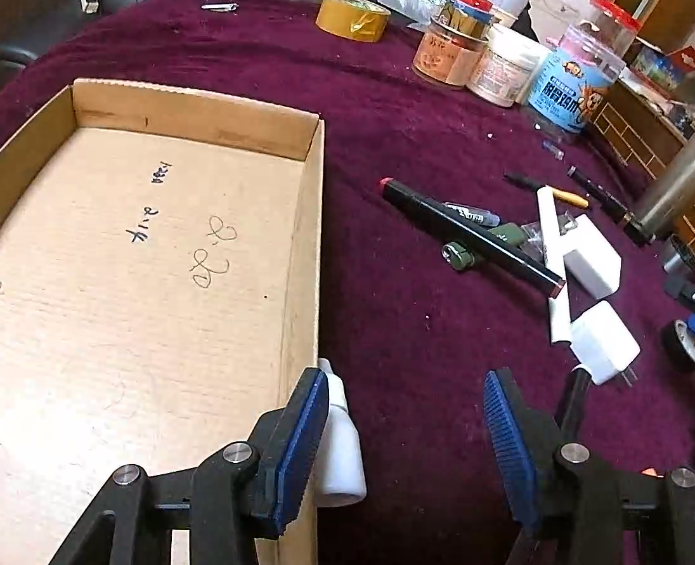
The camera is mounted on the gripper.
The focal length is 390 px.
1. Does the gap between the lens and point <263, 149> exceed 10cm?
Yep
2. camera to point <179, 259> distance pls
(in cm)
Estimated at 19.0cm.
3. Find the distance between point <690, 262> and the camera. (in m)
Looks like 0.357m.
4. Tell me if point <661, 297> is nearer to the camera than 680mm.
Yep
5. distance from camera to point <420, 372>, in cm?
It's roughly 19.2cm from the lens.
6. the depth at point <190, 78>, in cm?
Looks like 30.5cm.
